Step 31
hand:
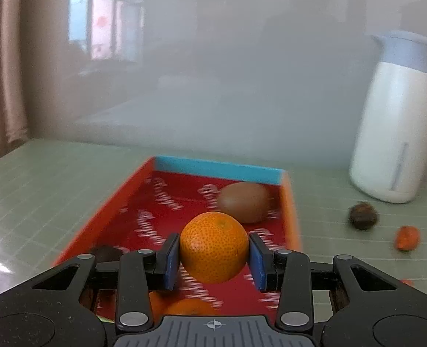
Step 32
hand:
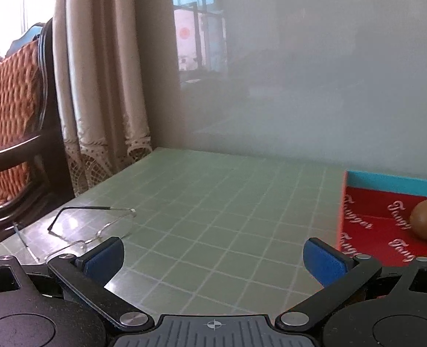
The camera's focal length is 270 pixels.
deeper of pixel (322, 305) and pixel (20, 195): Pixel (20, 195).
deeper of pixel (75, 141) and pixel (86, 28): Pixel (75, 141).
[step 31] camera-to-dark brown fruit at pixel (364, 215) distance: 31 centimetres.
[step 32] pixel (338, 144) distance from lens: 47 centimetres.
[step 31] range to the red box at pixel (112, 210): 25 centimetres.
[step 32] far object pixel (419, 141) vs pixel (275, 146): Pixel (275, 146).
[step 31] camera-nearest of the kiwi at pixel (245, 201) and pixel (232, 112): The kiwi at pixel (245, 201).
